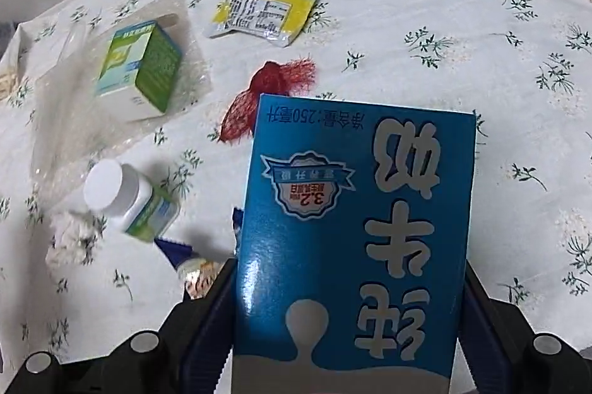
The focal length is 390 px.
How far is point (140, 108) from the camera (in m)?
0.287
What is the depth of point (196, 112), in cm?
31.3
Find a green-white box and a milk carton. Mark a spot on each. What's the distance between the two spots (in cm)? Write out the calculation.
Green-white box: at (142, 60), depth ~ 27.5 cm
Milk carton: at (353, 248), depth ~ 10.2 cm
Offset in the image plane ~ 20.2 cm
Depth offset = 27.5 - 10.2 = 17.3 cm
Total distance = sqrt(offset in the image plane**2 + depth offset**2) = sqrt(20.2**2 + 17.3**2) = 26.6 cm
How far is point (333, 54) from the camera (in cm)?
32.0
